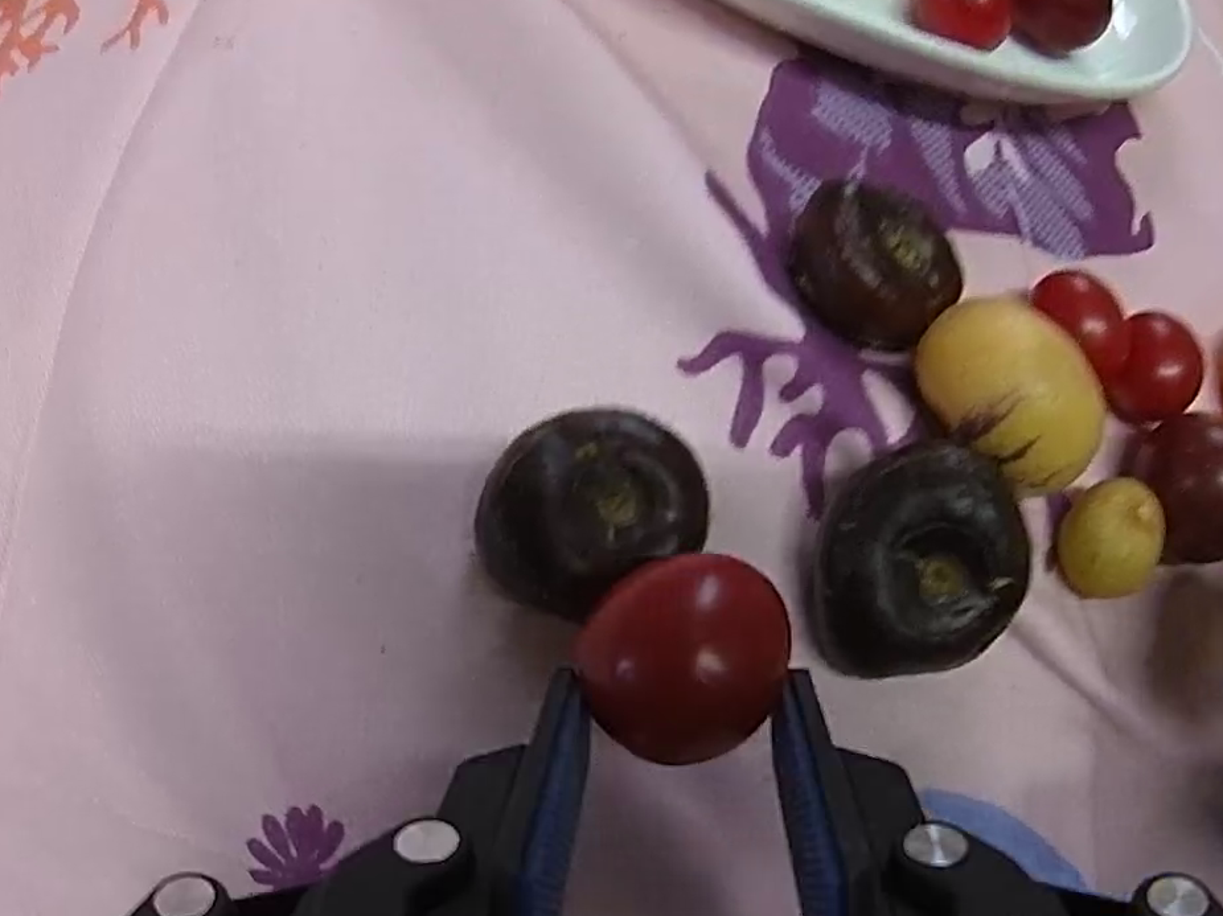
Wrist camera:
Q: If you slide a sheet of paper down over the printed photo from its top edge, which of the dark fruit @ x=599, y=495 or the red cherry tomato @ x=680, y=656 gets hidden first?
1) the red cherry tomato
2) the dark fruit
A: 2
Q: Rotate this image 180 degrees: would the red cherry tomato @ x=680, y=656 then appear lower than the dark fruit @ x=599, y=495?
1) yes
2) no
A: 2
